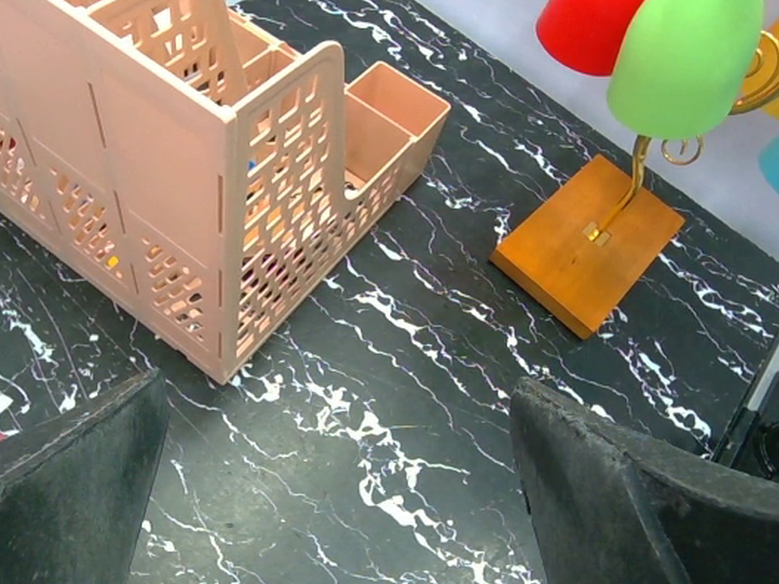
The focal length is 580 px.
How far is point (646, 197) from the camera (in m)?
0.622
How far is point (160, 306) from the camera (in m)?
0.416
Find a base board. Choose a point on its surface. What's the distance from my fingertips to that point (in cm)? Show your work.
Where the fingertips would meet: pixel (335, 392), depth ~ 14.9 cm
Base board: pixel (578, 277), depth ~ 55.1 cm
Forward = object depth - fingertip depth = 55.1 - 14.9 = 40.2 cm
Right of the fingertips ~ 22.7 cm
Down from the fingertips ~ -5.9 cm
Total distance = sqrt(forward**2 + right**2 + down**2) = sqrt(40.2**2 + 22.7**2 + (-5.9)**2) = 46.5 cm
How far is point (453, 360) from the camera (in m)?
0.506
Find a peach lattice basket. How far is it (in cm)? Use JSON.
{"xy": [197, 163], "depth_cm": 25.5}
